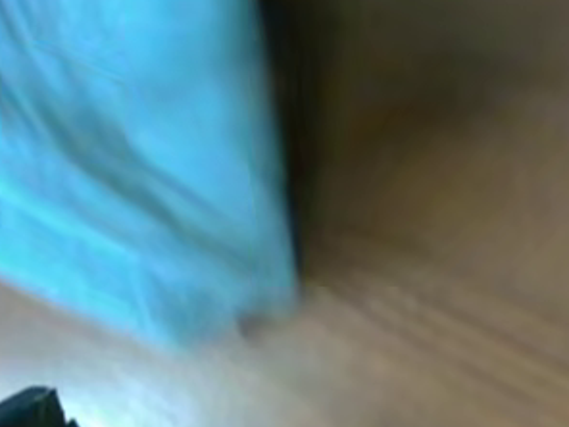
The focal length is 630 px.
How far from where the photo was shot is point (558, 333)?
0.29m

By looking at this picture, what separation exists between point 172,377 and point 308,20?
9.74 inches

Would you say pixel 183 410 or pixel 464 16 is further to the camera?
pixel 183 410

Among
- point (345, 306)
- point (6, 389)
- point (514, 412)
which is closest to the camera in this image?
point (514, 412)

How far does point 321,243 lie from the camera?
1.216 feet

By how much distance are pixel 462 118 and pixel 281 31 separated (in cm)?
14.8

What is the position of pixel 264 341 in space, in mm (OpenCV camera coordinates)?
(-11, 77, 374)

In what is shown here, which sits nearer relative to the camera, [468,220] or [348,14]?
[468,220]

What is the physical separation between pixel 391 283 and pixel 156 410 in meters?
0.18

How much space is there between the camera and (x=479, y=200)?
325mm

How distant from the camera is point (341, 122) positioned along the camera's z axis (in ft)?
1.26

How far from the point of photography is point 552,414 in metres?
0.28

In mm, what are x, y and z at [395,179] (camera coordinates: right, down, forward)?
(64, -19, 355)

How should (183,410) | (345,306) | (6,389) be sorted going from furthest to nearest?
(6,389) > (183,410) > (345,306)

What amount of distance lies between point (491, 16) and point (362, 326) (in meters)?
0.19

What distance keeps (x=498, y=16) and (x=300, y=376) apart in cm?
23.3

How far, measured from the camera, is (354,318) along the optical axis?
346 mm

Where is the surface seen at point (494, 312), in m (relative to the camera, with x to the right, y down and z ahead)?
(0.108, 0.050, 0.306)

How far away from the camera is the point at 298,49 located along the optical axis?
41.7cm

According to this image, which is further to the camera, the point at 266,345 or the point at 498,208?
the point at 266,345

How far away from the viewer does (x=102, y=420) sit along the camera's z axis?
42.6 centimetres

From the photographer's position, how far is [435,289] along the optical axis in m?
0.33

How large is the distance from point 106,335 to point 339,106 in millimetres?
222
